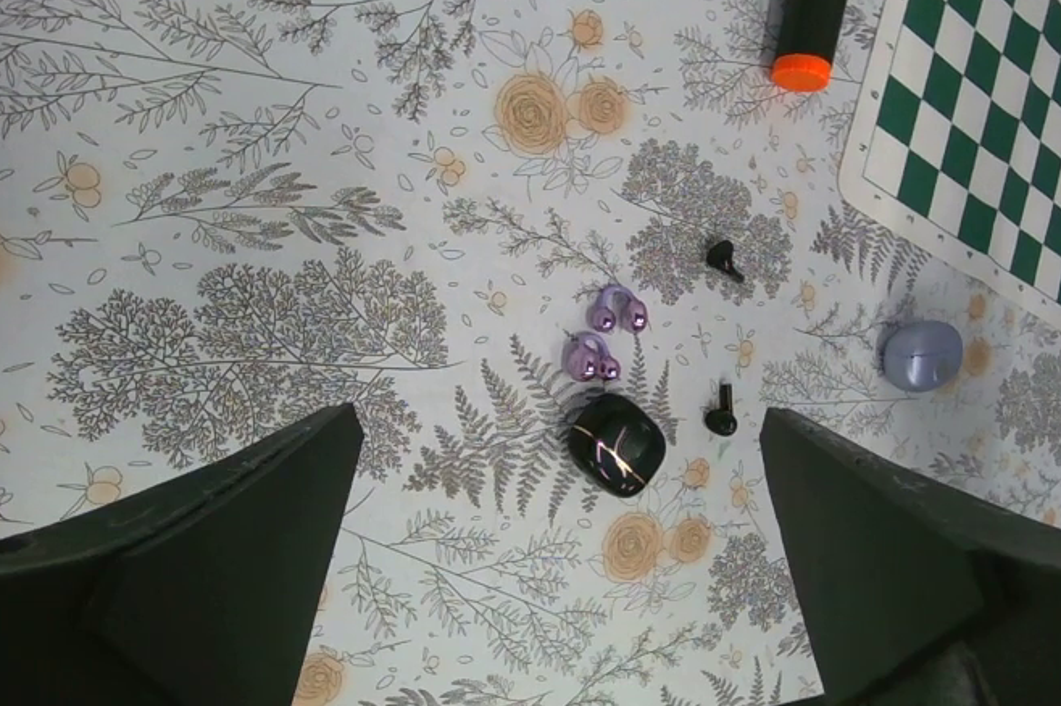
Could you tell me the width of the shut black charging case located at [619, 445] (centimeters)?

Approximately 5.1 centimeters

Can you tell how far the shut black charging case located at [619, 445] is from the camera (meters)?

Approximately 0.350 meters

